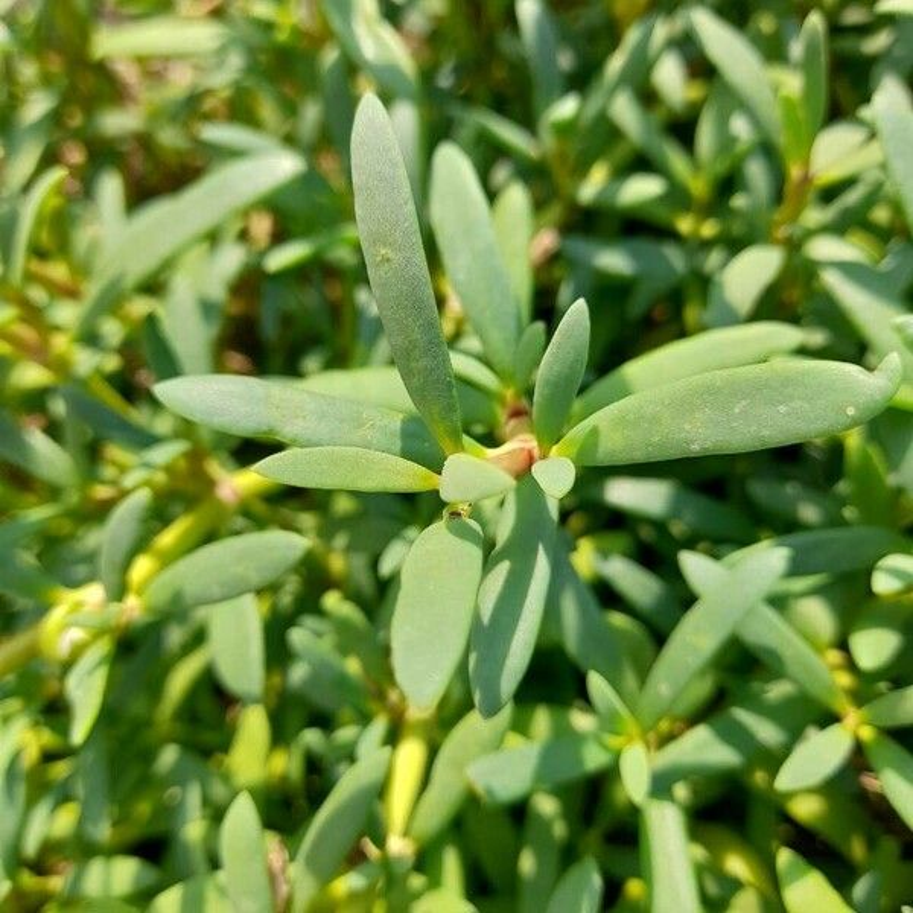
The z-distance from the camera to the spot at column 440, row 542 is 6.6 inches.
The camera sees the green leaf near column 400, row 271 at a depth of 6.3 inches.
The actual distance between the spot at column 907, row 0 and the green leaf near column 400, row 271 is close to 3.2 inches.
